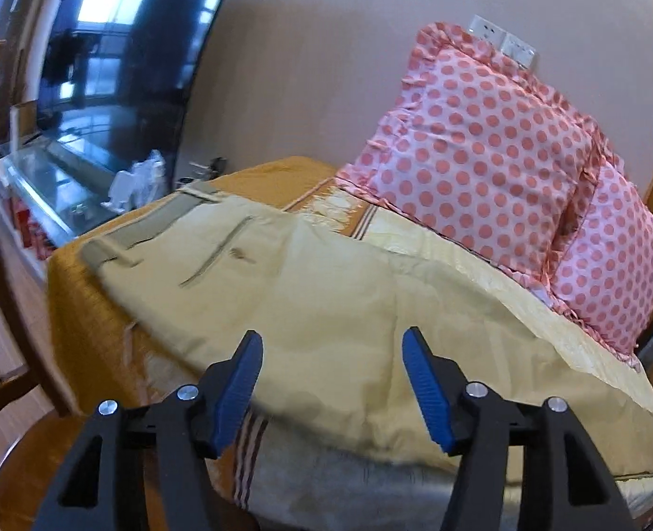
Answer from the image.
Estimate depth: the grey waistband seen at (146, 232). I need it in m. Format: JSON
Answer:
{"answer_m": 0.227}
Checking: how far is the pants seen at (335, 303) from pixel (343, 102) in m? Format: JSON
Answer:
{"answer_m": 0.582}
